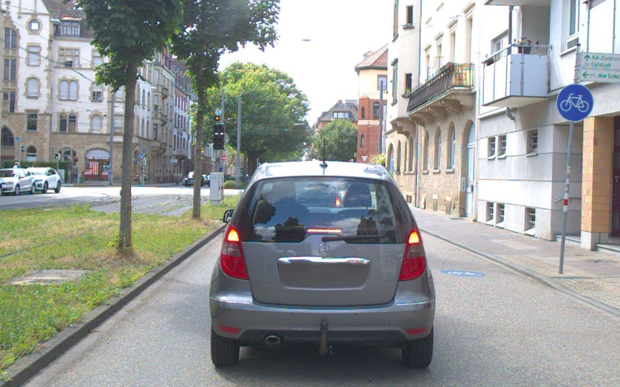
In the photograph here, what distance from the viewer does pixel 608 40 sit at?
42.8 ft

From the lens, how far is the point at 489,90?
69.3ft

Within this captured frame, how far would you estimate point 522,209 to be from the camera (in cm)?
2137

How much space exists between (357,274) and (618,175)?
15.1 metres

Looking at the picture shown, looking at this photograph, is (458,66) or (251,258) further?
(458,66)

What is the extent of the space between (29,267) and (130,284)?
2.40 metres

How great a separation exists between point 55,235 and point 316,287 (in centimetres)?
1250

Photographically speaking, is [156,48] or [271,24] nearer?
[156,48]

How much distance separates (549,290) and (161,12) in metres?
6.91

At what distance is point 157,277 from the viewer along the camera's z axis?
35.5 feet

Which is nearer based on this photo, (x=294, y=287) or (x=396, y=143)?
(x=294, y=287)

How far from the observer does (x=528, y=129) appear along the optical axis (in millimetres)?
20995

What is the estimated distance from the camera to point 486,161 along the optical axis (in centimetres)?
2546

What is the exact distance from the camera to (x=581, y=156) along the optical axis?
18950 mm

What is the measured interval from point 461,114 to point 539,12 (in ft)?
26.8

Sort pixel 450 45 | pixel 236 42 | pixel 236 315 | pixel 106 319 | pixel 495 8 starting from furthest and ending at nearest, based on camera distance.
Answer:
pixel 450 45 → pixel 495 8 → pixel 236 42 → pixel 106 319 → pixel 236 315

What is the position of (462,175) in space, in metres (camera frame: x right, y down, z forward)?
(5.96, -0.68, 29.47)

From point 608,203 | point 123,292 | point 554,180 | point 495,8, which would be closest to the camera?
point 123,292

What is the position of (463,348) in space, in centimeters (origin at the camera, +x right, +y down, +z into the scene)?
(134, 129, 660)

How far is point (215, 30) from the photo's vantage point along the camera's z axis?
20.0 m

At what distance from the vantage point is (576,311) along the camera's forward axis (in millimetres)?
9113

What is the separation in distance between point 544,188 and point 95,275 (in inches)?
518

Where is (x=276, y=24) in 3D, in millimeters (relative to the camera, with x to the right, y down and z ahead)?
(-935, -4475, 20859)
